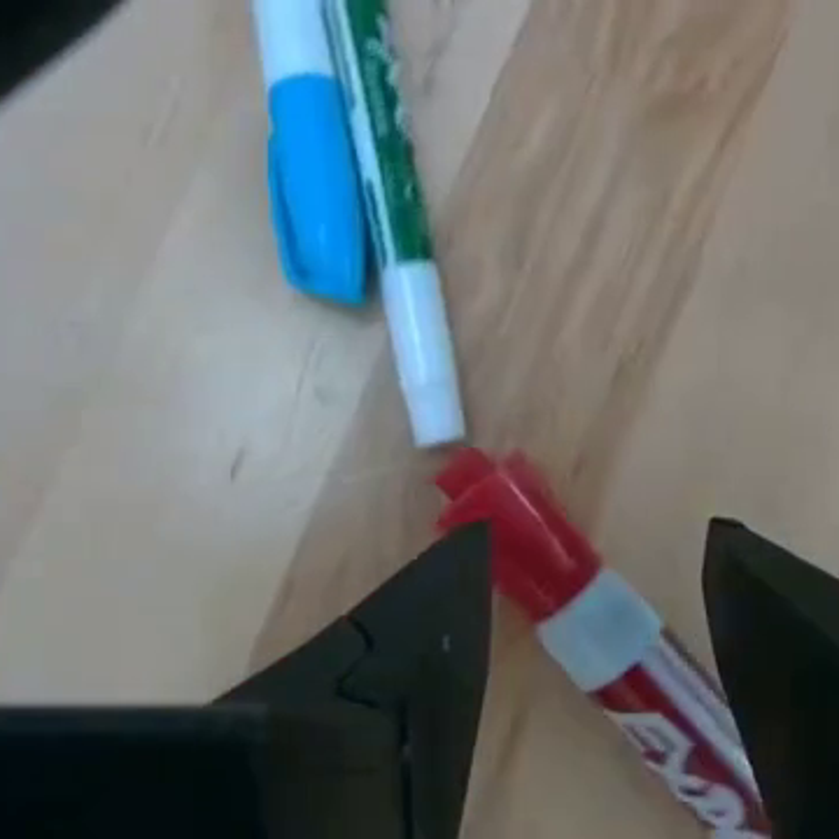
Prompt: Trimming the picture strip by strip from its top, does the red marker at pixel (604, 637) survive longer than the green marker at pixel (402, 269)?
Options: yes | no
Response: yes

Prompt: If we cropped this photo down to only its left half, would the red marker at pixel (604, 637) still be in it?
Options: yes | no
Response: no

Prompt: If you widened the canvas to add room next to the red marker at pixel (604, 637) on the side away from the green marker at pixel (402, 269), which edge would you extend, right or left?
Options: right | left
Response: right

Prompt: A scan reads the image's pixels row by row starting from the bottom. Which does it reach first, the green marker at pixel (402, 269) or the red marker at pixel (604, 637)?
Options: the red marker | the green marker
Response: the red marker

